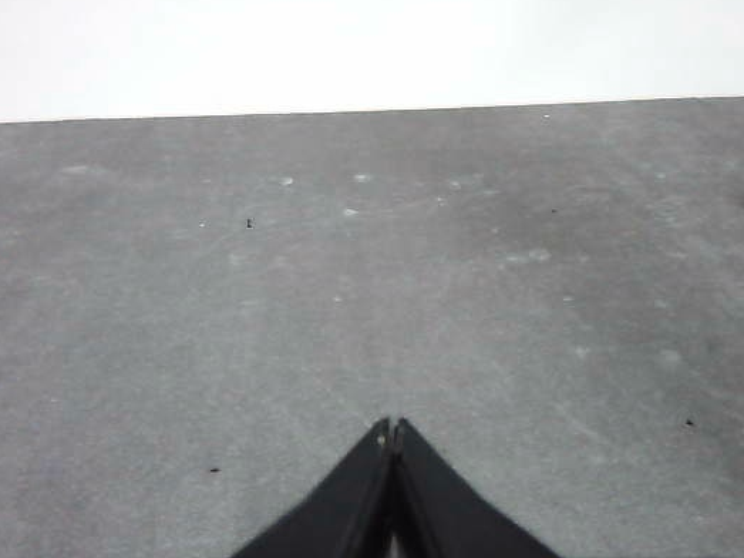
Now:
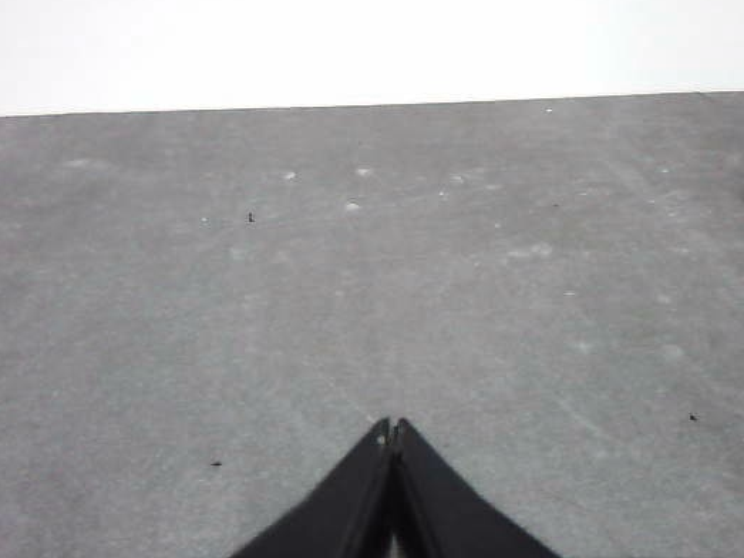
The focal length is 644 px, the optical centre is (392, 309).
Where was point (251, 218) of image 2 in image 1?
[249, 224]
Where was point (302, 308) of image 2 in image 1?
[300, 313]
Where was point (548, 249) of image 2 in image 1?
[546, 255]
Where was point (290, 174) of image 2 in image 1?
[289, 180]
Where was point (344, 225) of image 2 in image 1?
[343, 231]
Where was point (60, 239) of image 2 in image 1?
[59, 246]
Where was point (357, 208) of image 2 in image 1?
[355, 214]
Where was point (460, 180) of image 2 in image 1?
[458, 185]
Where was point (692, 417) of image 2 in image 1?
[689, 422]
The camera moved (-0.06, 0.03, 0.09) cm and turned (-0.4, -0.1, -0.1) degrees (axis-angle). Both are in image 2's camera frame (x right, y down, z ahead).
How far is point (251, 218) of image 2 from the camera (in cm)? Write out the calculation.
Match in image 1: (249, 224)
Lens distortion: small
With the camera's turn undone = (249, 224) rotated by (0.4, 0.1, 0.1) degrees = (250, 219)
Parallax in x = 250 − 251 = -1 px, too small to triangulate
Depth ≈ 47.6 cm
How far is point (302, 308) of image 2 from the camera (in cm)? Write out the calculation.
Match in image 1: (300, 313)
Lens distortion: small
With the camera's turn undone = (300, 313) rotated by (0.4, 0.1, 0.1) degrees = (301, 308)
Parallax in x = 301 − 302 = -1 px, too small to triangulate
Depth ≈ 37.5 cm
